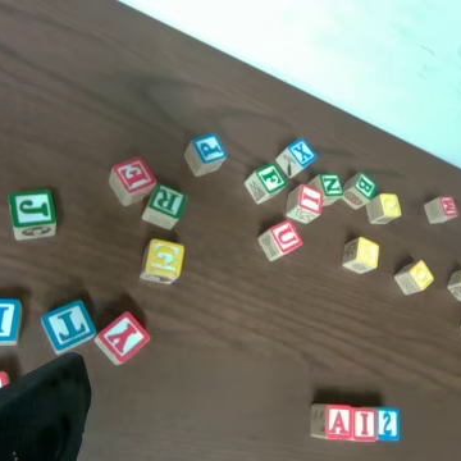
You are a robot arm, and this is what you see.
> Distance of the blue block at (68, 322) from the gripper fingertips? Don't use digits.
Twenty-eight centimetres
